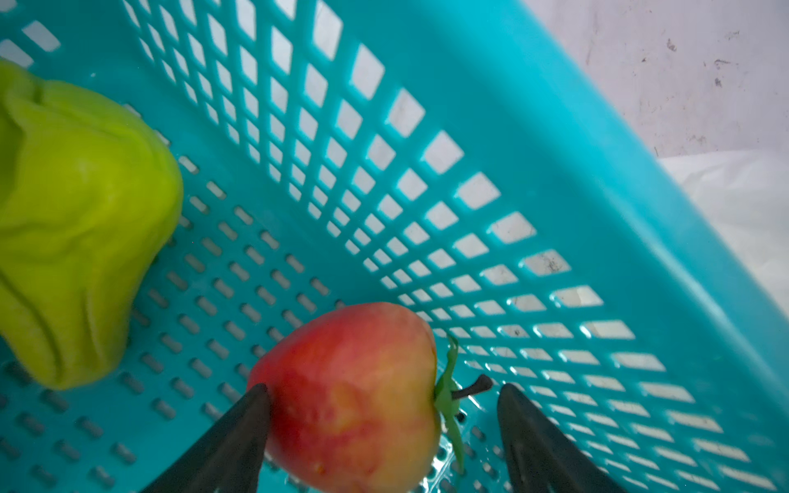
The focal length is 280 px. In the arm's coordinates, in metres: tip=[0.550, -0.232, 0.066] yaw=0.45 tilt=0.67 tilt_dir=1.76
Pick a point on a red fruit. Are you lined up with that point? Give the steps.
Red fruit: at (346, 375)
Where the gripper would land if lowered straight down: (385, 403)
Gap right in the picture ≈ -0.014 m
Gap up in the picture ≈ 0.011 m
Picture right, in the arm's axes = (cos(yaw), sin(yaw)) = (cos(0.45), sin(0.45)) = (0.900, 0.435)
Picture up, in the arm's axes = (-sin(yaw), cos(yaw)) = (-0.435, 0.900)
Move = gap right × picture right + gap up × picture up = -0.014 × (0.900, 0.435) + 0.011 × (-0.435, 0.900) = (-0.017, 0.004) m
Goal = tip + move = (0.550, -0.232) + (-0.017, 0.004) = (0.533, -0.228) m
Distance to move = √((-0.017)² + 0.004²) = 0.017 m
Lined up (within 0.02 m)? 0.017 < 0.02, so yes
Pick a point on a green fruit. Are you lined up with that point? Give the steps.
Green fruit: at (91, 187)
Where the gripper would land if lowered straight down: (385, 403)
Gap right in the picture ≈ -0.082 m
Gap up in the picture ≈ 0.060 m
Picture right, in the arm's axes = (cos(yaw), sin(yaw)) = (cos(0.45), sin(0.45)) = (0.900, 0.435)
Picture up, in the arm's axes = (-sin(yaw), cos(yaw)) = (-0.435, 0.900)
Move = gap right × picture right + gap up × picture up = -0.082 × (0.900, 0.435) + 0.060 × (-0.435, 0.900) = (-0.100, 0.018) m
Goal = tip + move = (0.550, -0.232) + (-0.100, 0.018) = (0.450, -0.214) m
Distance to move = √((-0.100)² + 0.018²) = 0.102 m
Lined up (within 0.02 m)? 0.102 ≥ 0.02, so no
